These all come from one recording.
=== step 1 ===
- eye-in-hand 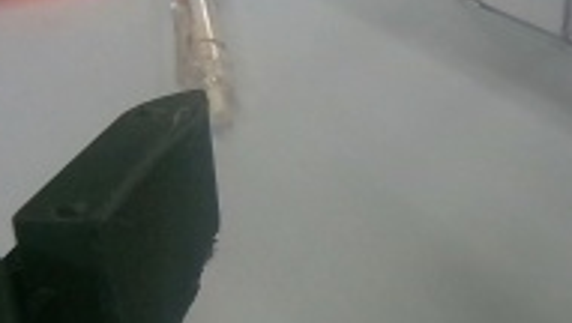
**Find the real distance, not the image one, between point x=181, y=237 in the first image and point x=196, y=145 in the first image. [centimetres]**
About 1.3 cm

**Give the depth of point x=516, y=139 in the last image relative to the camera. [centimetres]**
About 16.8 cm

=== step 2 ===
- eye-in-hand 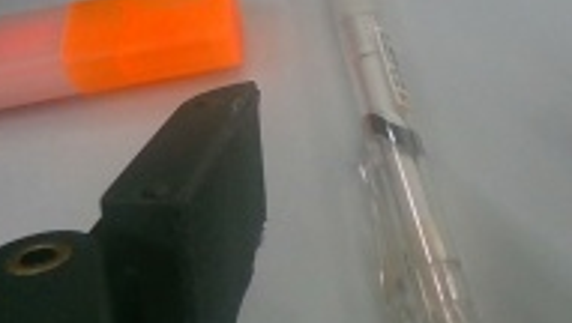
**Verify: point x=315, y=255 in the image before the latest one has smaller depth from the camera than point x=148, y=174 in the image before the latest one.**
No

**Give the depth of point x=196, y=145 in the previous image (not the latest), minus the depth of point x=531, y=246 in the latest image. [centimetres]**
-3.2 cm

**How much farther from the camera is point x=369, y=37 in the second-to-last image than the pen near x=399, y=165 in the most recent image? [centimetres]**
5.9 cm

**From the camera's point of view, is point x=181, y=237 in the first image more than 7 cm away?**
Yes

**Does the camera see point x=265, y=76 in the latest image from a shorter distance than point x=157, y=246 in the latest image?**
No

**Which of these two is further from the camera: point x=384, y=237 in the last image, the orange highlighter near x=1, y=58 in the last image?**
The orange highlighter near x=1, y=58 in the last image

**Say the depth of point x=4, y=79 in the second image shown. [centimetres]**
About 16.2 cm

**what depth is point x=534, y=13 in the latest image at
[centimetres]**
About 15.7 cm

